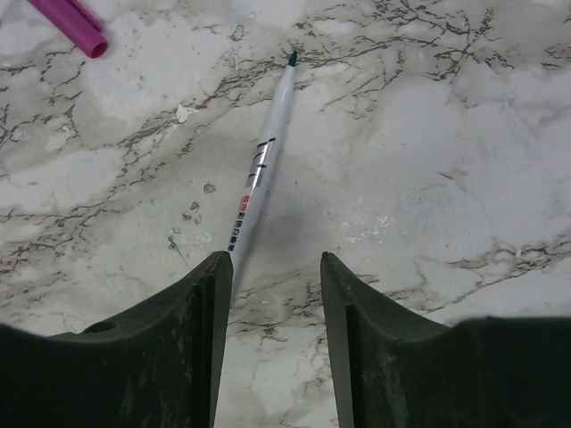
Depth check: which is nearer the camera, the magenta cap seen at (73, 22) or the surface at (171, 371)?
Of the magenta cap seen at (73, 22) and the surface at (171, 371), nearest the camera position is the surface at (171, 371).
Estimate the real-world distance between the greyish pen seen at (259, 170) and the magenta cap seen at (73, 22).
The estimated distance from the magenta cap seen at (73, 22) to the greyish pen seen at (259, 170) is 99 mm.
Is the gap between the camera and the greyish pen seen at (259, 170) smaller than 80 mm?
no
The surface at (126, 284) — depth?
Judging by eye, the surface at (126, 284) is 187 mm from the camera.
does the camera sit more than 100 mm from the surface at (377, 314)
no
